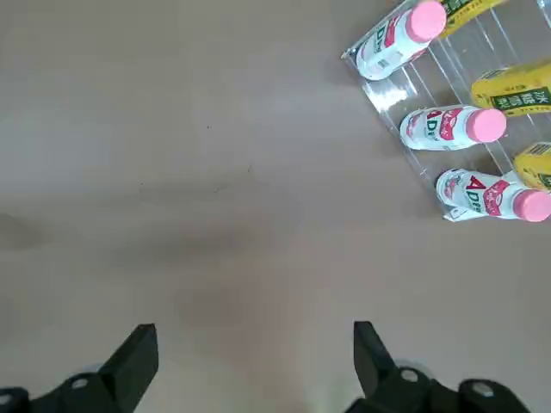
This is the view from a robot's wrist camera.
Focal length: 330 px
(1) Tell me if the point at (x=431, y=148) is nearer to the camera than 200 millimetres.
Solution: no
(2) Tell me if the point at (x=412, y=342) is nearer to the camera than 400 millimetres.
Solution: no
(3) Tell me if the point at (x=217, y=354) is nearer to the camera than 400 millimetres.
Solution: no
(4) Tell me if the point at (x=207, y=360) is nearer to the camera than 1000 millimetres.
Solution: yes
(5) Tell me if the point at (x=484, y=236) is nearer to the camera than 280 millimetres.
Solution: no
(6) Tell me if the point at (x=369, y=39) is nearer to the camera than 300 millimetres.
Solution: no
